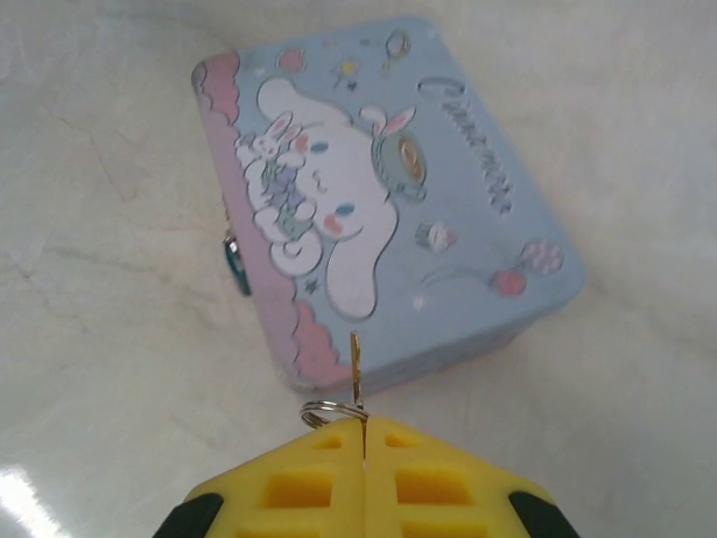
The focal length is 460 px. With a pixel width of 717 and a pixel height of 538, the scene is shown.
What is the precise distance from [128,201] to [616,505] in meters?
0.311

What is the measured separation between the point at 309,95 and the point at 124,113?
16.1 centimetres

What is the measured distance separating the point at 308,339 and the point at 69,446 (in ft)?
0.468

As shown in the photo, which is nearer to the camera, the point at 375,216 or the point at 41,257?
the point at 375,216

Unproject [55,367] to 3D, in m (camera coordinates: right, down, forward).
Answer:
(-0.156, 0.050, 0.233)

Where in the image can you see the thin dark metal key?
(356, 361)

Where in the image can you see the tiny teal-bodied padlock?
(234,260)

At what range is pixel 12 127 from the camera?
297mm

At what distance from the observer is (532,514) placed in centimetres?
5.9

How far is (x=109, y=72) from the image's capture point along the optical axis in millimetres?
321

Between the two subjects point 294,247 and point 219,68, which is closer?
point 294,247

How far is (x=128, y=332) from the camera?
0.795 ft

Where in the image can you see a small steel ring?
(321, 412)

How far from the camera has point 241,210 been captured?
19.2cm

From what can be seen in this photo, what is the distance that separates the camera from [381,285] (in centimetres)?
17.9

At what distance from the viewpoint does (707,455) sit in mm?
229

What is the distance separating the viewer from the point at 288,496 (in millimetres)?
74

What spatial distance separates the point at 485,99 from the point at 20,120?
1.036ft

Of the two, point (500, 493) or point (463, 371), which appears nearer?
point (500, 493)

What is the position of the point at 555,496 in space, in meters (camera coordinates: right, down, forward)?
(0.095, 0.109, 0.218)
